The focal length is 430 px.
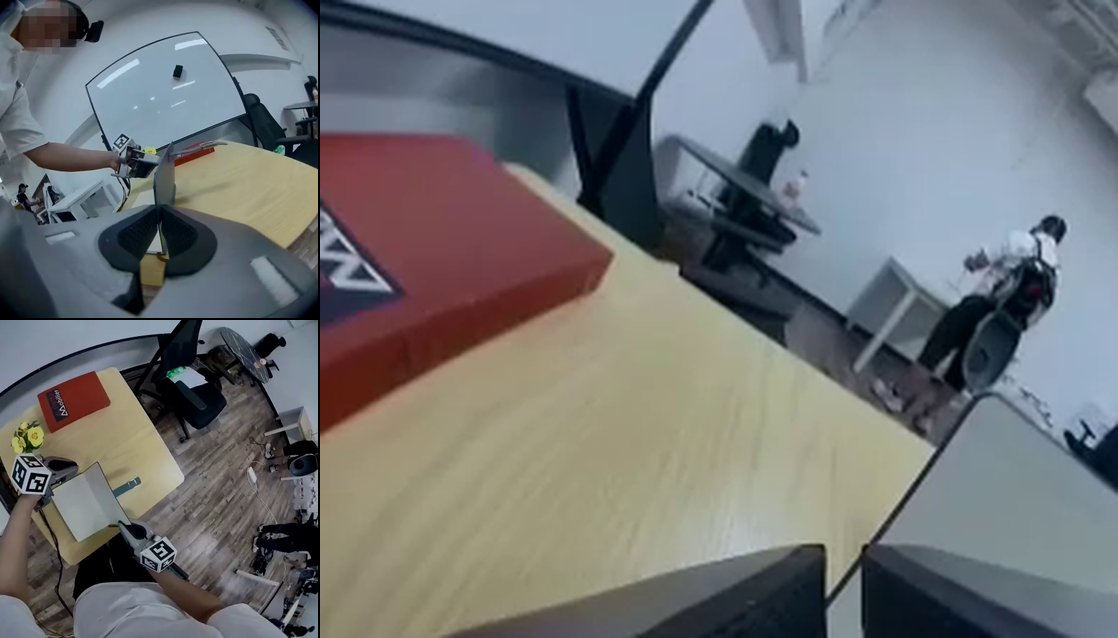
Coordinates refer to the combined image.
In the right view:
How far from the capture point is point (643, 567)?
0.180 meters

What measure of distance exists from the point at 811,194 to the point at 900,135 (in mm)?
890

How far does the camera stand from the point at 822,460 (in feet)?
1.056

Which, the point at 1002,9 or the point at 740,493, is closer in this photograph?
the point at 740,493

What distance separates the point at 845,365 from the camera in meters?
2.889

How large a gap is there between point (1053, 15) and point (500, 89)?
4.049 m

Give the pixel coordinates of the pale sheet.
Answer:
(1074,487)

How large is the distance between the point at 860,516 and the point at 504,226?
12.20 inches

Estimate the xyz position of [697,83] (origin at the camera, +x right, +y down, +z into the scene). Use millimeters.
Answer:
(-133, -1016, 1800)

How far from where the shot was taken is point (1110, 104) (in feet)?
7.550

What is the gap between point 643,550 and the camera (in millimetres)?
188

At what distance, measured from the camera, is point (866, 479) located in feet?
1.077

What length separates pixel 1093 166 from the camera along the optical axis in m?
2.664

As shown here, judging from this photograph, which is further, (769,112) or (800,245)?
(800,245)

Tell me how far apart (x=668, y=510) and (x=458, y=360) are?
132 mm

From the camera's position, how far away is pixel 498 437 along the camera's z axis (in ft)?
0.650

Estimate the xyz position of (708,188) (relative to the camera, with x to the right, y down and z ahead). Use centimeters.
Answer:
(-9.0, -89.2, 298.3)

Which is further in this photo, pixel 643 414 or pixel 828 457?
pixel 828 457
